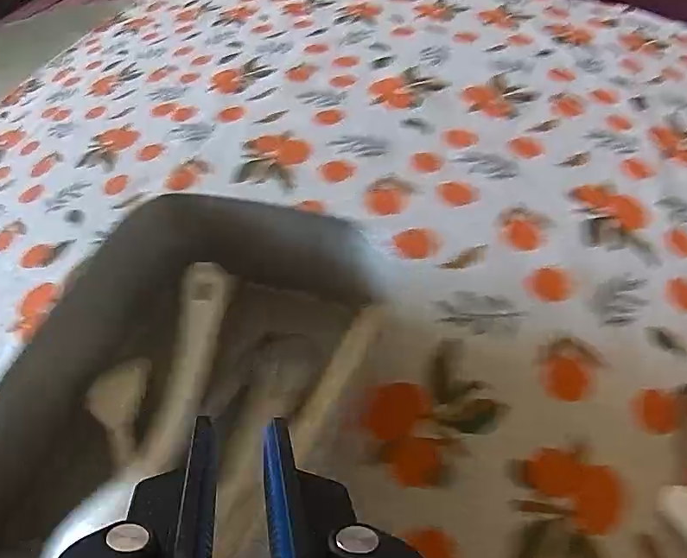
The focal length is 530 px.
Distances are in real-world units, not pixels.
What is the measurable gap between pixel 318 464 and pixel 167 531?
12.1cm

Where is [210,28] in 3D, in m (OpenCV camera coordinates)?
(-0.131, -0.270, 0.511)

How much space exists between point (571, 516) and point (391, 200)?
0.19 metres

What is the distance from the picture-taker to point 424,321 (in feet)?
0.77

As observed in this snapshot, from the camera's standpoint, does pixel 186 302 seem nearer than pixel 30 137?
Yes

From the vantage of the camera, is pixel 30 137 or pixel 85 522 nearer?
pixel 85 522

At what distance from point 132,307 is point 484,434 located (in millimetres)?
164

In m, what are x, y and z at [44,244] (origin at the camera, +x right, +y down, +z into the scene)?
(-0.189, -0.024, 0.301)

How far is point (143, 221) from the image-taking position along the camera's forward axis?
225mm

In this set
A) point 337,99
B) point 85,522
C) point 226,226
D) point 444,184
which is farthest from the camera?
point 337,99

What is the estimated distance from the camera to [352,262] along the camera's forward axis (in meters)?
0.21

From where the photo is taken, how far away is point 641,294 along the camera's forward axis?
0.765 feet

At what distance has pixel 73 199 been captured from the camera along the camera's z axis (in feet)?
1.08

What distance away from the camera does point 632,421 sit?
0.19 meters

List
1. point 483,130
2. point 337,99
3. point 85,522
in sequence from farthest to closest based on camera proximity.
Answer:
point 337,99 → point 483,130 → point 85,522

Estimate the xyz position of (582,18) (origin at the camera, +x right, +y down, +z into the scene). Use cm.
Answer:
(25.2, -25.7, 45.2)

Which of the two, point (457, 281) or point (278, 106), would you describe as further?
point (278, 106)

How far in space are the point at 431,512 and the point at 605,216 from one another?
7.33 inches

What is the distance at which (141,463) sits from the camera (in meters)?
0.18

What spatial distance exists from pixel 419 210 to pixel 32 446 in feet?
0.73

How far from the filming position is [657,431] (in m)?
0.19

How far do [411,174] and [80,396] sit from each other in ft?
0.70

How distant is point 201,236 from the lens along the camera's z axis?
0.784 ft
